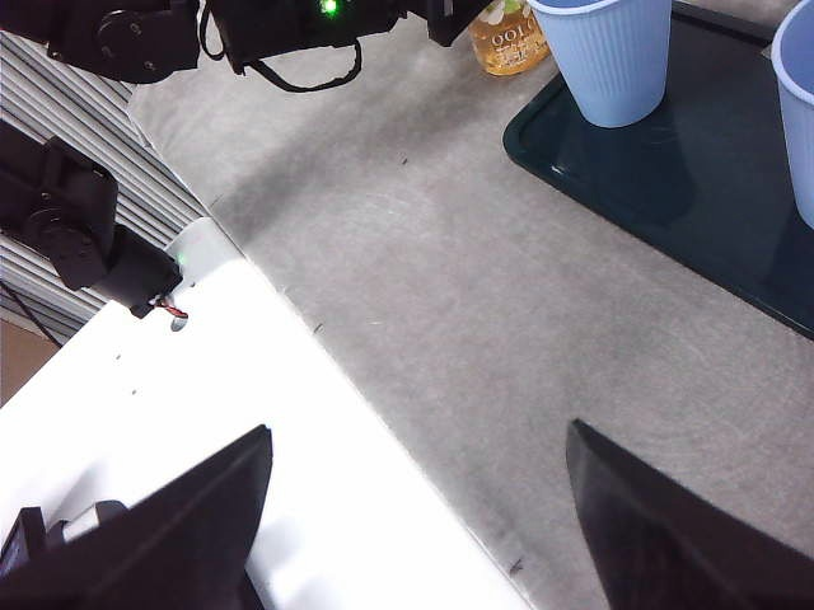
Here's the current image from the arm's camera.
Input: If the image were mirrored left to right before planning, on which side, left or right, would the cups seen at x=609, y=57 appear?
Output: left
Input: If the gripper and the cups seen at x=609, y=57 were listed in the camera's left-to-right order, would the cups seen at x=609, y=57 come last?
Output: yes
